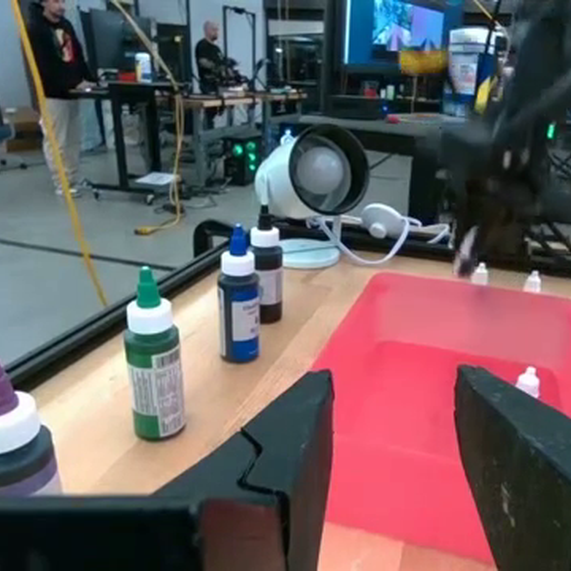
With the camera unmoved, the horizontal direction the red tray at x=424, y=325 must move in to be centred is left.
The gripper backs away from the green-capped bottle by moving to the right.
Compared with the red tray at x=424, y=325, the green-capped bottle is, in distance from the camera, closer.
